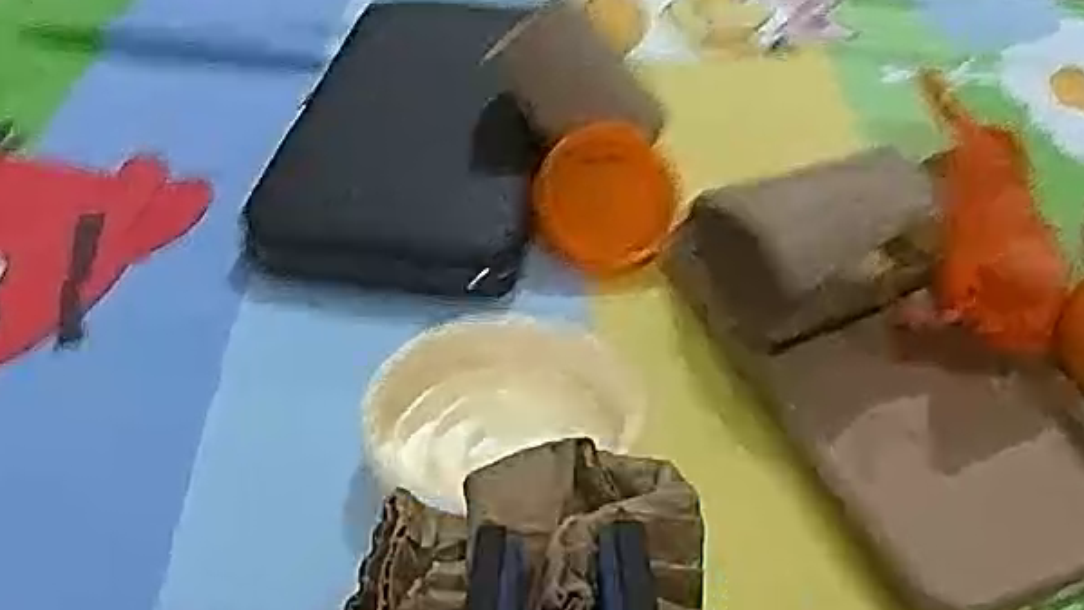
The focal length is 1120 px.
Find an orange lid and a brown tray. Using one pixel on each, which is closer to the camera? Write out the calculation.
Orange lid: pixel (603, 201), depth ≈ 31.3 cm
Brown tray: pixel (956, 476), depth ≈ 25.1 cm
Comparison: 25.1 < 31.3
Closer to the camera: brown tray
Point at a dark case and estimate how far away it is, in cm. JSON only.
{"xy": [386, 169], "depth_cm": 32.3}
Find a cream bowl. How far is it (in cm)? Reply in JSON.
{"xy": [494, 404], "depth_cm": 25.6}
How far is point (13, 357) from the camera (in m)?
0.273
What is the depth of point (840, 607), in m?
0.226
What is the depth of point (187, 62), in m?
0.403
